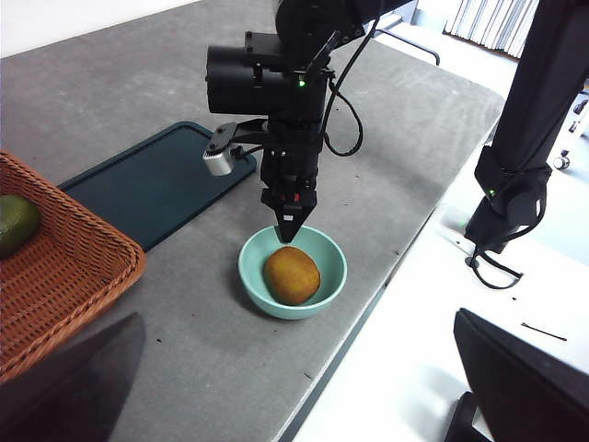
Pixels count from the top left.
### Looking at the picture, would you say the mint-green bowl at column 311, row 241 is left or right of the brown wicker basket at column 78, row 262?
right

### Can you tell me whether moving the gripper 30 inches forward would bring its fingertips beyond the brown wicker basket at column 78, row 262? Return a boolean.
true

